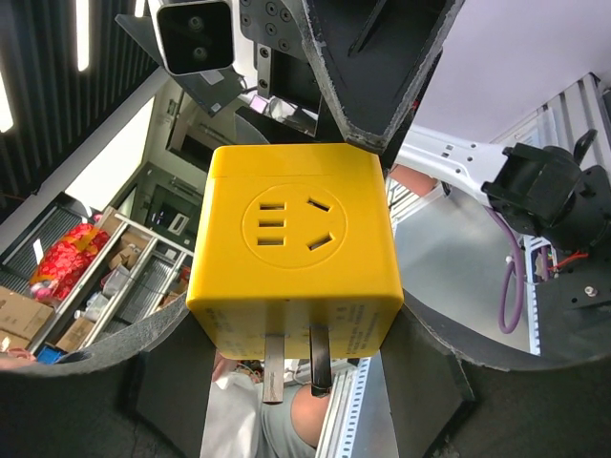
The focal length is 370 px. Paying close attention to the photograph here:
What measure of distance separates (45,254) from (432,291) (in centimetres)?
363.8

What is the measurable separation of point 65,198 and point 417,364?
173.88 inches

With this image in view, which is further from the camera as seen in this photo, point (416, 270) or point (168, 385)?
point (416, 270)

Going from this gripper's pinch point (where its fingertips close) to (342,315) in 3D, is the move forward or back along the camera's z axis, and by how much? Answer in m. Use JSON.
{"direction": "back", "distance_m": 0.042}

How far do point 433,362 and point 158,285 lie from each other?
12.731 ft

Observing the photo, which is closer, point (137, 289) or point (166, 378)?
point (166, 378)

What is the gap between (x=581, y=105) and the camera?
0.578 m

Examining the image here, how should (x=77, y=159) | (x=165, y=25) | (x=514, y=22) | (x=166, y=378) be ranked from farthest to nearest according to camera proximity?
(x=77, y=159), (x=514, y=22), (x=165, y=25), (x=166, y=378)

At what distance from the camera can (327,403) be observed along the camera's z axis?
31.58 inches

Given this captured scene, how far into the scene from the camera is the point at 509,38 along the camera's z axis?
23.32 inches

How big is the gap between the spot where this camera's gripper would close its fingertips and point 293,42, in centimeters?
12.0

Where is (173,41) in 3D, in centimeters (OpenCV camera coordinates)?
(-7.6, -10.9, 21.4)

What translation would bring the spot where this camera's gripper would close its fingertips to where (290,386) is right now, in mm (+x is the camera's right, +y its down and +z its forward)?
(-32, 381, 800)

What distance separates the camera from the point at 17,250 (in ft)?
11.148

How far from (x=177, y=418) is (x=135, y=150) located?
514.7 cm

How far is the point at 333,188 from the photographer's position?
11.7cm

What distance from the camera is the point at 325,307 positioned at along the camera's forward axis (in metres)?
0.102

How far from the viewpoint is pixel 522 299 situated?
18.58 inches

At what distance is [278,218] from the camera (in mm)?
111

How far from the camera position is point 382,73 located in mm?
116

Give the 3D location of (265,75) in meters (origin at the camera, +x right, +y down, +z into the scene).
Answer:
(-0.022, -0.089, 0.216)

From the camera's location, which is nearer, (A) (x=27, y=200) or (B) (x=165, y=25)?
(B) (x=165, y=25)

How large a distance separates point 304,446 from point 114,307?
2.881m

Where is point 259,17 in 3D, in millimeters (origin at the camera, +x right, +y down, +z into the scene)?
(-22, -106, 184)

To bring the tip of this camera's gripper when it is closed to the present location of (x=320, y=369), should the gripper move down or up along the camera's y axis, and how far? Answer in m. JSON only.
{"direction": "down", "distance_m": 0.020}

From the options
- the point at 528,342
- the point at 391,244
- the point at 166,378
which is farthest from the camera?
the point at 528,342

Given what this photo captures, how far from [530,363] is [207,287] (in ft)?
0.242
